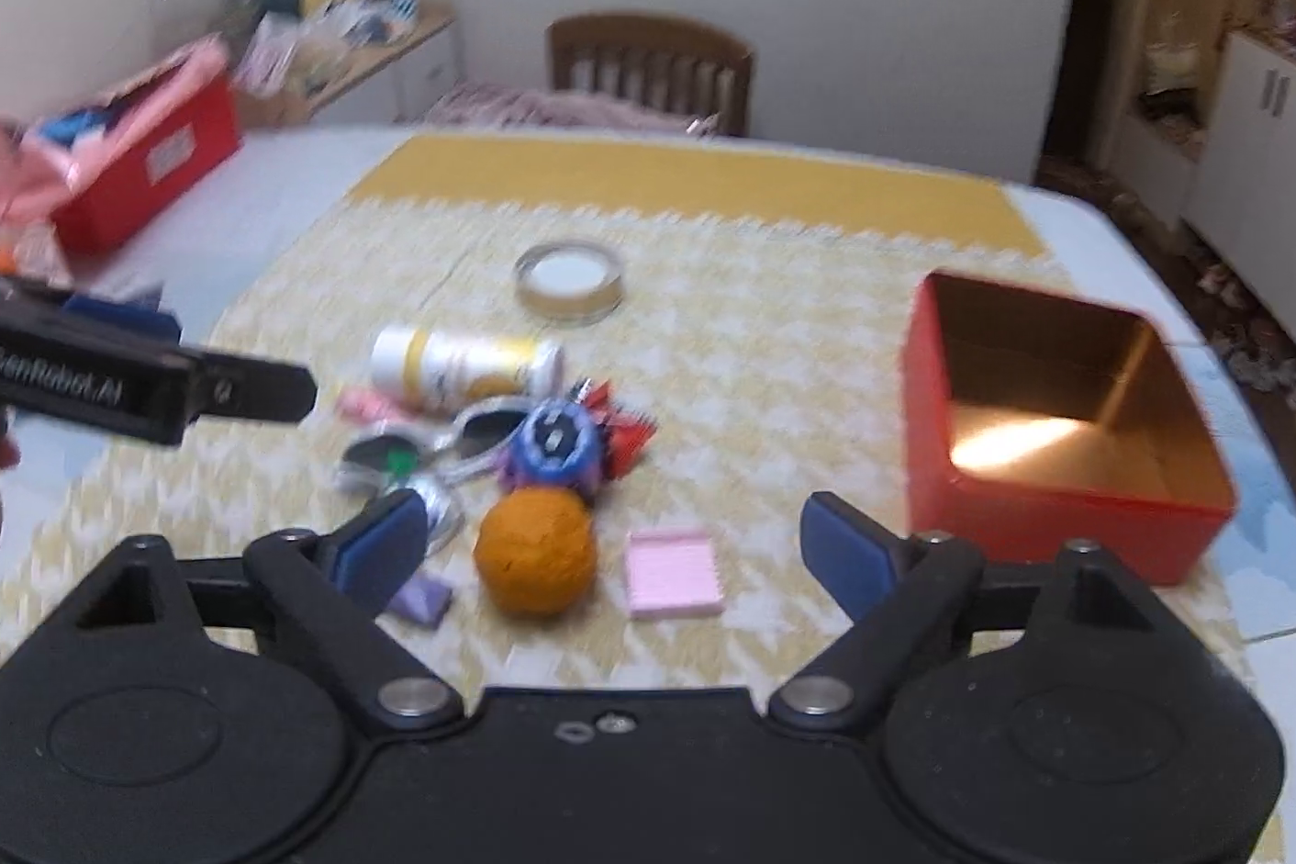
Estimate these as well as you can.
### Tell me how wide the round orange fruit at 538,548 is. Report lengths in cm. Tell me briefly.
Approximately 5.0 centimetres.

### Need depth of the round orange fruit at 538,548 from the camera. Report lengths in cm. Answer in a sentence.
The camera is 26.1 centimetres from the round orange fruit at 538,548.

